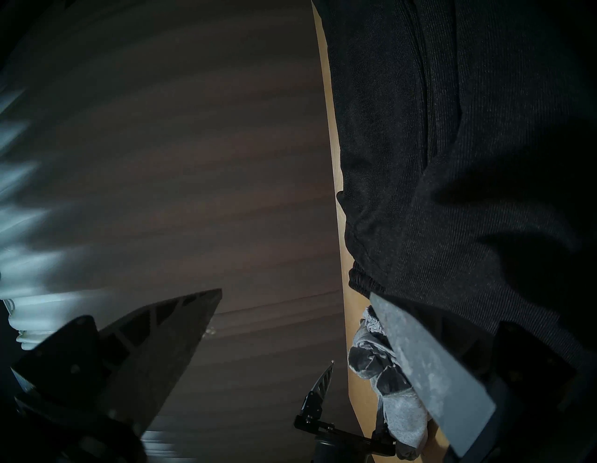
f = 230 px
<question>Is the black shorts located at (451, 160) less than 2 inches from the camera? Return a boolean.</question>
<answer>false</answer>
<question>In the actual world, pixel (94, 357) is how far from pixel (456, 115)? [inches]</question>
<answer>approximately 8 inches</answer>
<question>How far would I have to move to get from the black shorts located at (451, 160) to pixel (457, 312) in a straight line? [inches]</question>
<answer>approximately 4 inches</answer>
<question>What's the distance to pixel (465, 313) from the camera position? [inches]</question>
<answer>approximately 5 inches</answer>
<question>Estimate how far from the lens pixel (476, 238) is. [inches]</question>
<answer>approximately 5 inches</answer>
